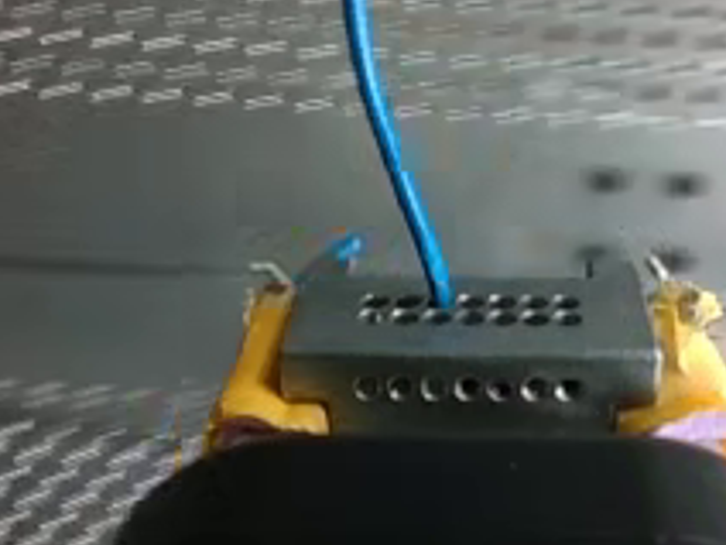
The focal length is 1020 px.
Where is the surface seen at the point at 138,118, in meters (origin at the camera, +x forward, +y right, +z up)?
(0.413, -0.087, 0.060)

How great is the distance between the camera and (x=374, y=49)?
39.5 centimetres

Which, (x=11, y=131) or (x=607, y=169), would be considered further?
(x=11, y=131)

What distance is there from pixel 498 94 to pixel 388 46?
0.151 ft

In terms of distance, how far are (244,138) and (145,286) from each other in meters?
0.074

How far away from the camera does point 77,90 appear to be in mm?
413

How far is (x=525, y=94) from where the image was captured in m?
0.391

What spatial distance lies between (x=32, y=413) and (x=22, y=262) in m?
0.064

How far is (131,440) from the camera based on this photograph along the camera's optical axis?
0.443 metres

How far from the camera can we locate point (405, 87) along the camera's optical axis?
0.396 metres

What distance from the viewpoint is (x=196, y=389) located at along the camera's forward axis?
435 mm

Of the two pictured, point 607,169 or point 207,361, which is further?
point 207,361

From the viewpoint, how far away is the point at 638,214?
1.299 feet

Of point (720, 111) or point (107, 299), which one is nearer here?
point (720, 111)

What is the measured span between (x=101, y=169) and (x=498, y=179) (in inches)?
6.20

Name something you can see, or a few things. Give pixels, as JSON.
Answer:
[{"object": "dark connector", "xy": [464, 347]}]

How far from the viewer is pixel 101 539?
1.488 ft

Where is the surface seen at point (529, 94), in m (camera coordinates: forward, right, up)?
(0.391, 0.064, 0.069)
